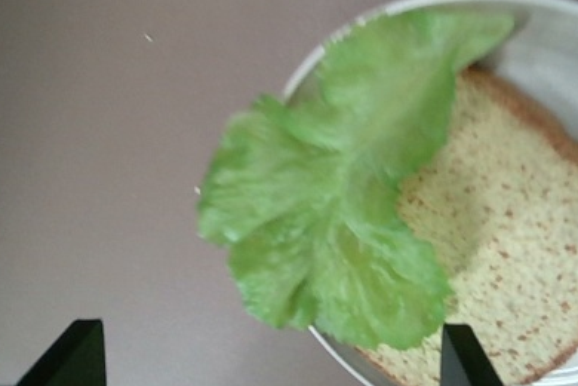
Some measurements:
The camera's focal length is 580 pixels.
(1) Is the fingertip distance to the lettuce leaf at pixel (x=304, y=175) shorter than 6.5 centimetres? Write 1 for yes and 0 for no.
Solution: 0
